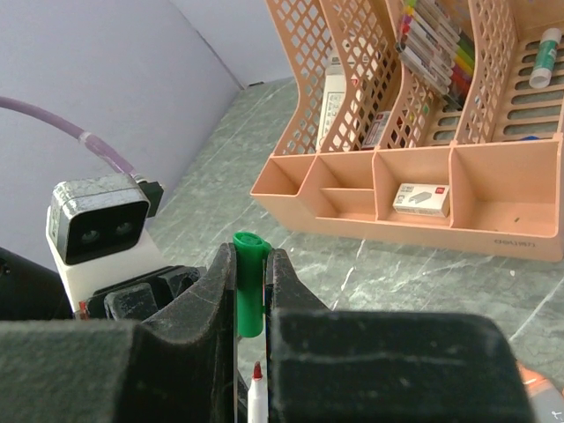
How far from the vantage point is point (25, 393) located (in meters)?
0.03

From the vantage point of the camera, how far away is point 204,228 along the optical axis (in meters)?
0.68

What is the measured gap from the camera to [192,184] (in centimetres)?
79.7

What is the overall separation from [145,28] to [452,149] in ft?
2.28

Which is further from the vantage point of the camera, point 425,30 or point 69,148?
point 69,148

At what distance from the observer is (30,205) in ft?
2.18

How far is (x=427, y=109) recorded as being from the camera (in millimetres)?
494

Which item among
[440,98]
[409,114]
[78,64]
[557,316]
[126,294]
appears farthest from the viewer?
[78,64]

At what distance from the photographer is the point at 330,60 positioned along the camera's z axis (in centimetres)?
57.6

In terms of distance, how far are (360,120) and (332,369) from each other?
0.53 metres

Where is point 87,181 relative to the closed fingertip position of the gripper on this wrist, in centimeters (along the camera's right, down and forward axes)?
(-8.9, -3.3, 4.0)

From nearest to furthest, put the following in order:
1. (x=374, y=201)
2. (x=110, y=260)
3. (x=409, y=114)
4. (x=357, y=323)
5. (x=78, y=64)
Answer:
1. (x=357, y=323)
2. (x=110, y=260)
3. (x=374, y=201)
4. (x=409, y=114)
5. (x=78, y=64)

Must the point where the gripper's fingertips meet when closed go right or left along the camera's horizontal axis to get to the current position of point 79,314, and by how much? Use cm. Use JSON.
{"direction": "left", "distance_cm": 9.4}

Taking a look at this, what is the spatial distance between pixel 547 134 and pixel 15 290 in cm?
48.9

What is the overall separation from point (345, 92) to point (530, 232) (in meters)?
0.27

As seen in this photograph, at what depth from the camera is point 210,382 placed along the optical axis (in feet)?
0.17

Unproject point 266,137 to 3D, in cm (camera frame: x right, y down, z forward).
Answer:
(-3.0, -14.4, 73.8)

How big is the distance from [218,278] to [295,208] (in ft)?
1.20

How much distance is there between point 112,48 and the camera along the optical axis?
738mm

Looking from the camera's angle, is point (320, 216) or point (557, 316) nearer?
point (557, 316)

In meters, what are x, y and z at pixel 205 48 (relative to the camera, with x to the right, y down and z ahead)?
(-0.178, -0.382, 0.886)

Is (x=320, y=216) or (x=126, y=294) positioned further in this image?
(x=320, y=216)

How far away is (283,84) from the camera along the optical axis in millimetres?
826

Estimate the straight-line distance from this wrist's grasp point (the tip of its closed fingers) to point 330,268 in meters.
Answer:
0.33

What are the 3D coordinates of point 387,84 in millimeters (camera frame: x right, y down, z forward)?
(158, -191, 574)

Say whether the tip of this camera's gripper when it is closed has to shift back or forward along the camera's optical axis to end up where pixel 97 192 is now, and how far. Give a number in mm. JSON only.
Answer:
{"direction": "forward", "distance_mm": 38}

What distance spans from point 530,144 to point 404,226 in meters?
0.13
